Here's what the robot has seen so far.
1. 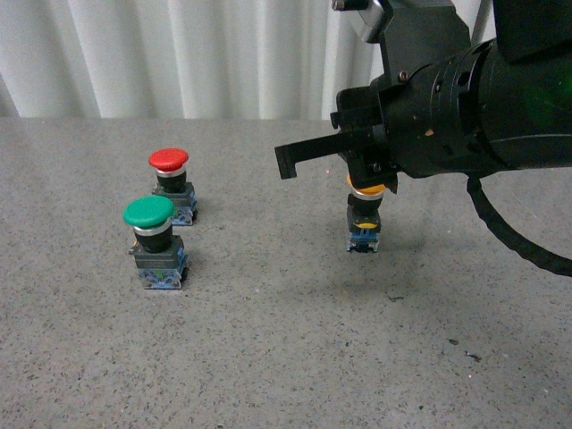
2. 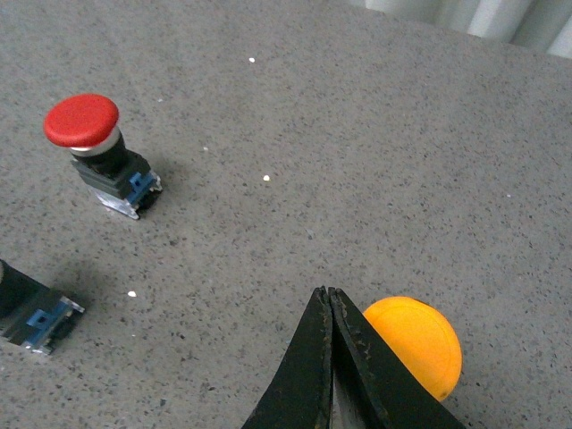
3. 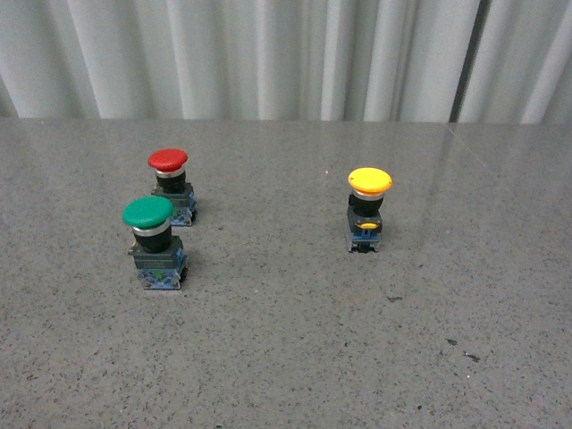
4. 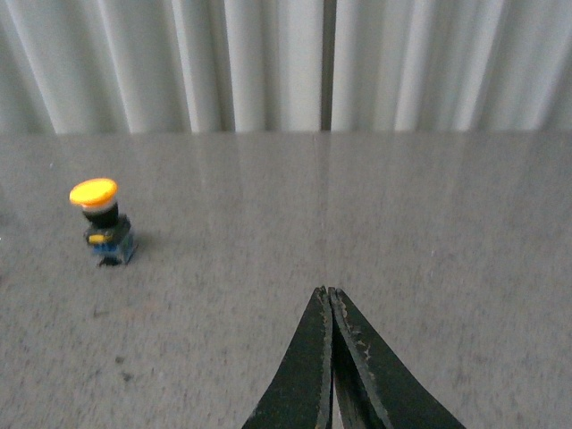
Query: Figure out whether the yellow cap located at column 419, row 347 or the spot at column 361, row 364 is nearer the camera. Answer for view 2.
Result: the spot at column 361, row 364
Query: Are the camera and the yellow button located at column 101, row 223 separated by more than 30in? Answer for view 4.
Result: no
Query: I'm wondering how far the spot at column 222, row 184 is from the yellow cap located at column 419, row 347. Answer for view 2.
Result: 6.9in
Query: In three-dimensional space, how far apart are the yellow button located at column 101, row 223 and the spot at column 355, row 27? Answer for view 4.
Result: 19.0in
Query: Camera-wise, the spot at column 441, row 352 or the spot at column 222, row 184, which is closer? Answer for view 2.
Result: the spot at column 441, row 352
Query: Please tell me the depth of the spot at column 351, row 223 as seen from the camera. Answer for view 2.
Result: 9.5in
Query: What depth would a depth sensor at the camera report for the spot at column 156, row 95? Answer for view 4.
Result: 25.5in
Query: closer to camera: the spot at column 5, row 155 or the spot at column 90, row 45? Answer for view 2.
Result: the spot at column 5, row 155
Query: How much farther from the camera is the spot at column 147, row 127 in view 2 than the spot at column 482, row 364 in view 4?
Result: 1.6in
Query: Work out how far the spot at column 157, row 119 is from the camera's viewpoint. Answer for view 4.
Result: 26.3in
